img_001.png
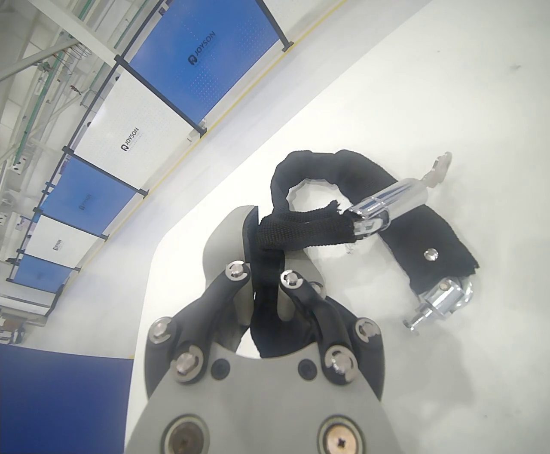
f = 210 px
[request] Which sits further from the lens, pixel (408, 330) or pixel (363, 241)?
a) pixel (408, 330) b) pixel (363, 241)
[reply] b
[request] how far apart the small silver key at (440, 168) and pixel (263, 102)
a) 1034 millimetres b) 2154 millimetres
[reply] b
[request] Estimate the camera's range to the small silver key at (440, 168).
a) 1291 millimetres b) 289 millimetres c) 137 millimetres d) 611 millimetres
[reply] c
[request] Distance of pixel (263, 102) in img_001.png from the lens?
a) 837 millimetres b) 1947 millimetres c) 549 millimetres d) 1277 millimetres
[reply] b
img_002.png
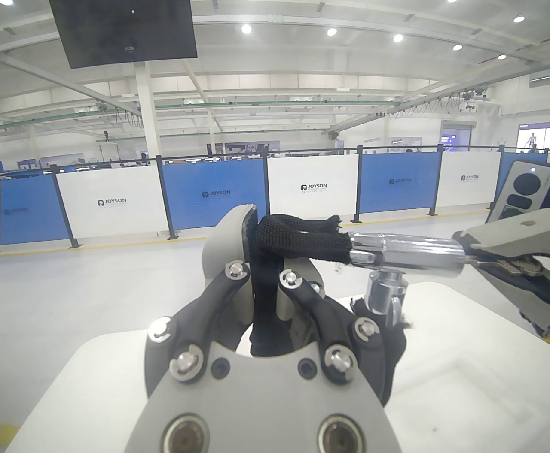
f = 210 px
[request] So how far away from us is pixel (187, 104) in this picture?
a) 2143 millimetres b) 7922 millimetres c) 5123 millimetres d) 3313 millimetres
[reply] c
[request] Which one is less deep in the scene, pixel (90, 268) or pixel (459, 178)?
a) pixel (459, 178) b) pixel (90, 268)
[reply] b
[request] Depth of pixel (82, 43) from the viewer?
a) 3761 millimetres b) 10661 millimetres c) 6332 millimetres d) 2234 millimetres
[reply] d
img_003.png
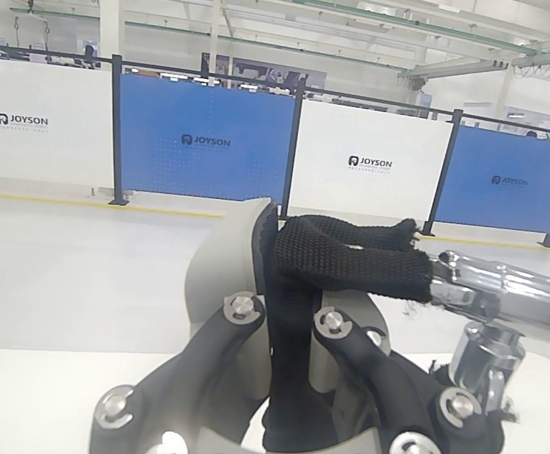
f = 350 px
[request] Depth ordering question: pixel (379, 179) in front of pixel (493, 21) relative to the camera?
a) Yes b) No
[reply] a
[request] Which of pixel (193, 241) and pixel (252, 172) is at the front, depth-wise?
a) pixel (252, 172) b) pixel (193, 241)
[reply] b
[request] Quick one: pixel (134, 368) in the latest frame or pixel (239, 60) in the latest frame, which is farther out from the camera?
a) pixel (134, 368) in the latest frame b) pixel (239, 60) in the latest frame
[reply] b
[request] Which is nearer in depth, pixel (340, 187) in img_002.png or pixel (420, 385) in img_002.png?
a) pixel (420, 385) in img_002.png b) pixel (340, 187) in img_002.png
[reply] a
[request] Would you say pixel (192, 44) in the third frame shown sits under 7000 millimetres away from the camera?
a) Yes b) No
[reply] a
